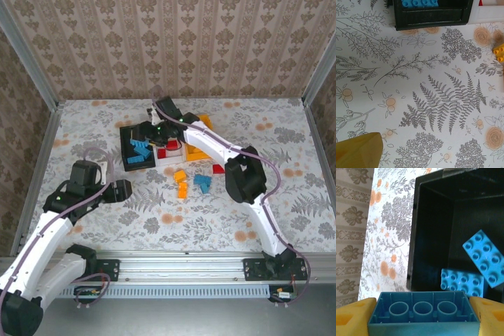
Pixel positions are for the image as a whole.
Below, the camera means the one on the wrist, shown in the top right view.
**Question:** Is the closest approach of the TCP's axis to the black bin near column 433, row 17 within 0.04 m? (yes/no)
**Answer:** No.

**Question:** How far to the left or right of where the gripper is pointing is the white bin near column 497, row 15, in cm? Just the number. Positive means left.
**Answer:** -10.1

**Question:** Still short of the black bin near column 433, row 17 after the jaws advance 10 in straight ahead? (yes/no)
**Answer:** No.

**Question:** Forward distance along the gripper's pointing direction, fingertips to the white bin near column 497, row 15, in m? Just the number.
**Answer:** 0.229

